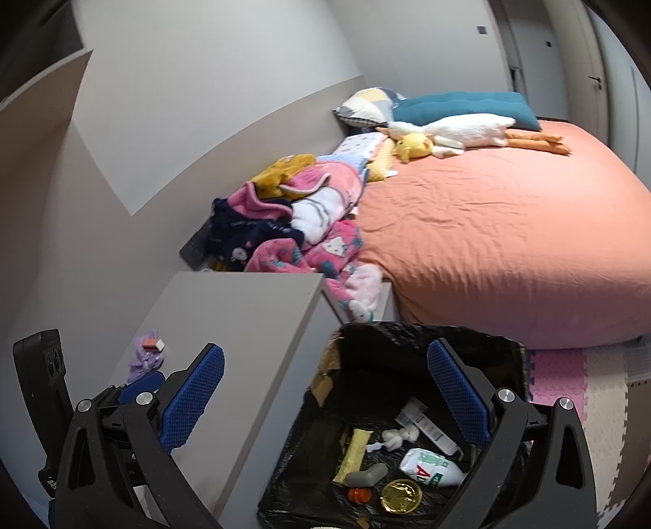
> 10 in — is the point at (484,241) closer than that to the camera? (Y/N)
N
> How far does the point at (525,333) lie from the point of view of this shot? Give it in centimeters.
62.0 cm
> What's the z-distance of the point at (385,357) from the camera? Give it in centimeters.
42.4 cm
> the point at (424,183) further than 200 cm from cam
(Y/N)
N
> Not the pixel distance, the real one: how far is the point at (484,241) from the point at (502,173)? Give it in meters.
0.463 m
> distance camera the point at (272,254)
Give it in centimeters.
56.1 cm
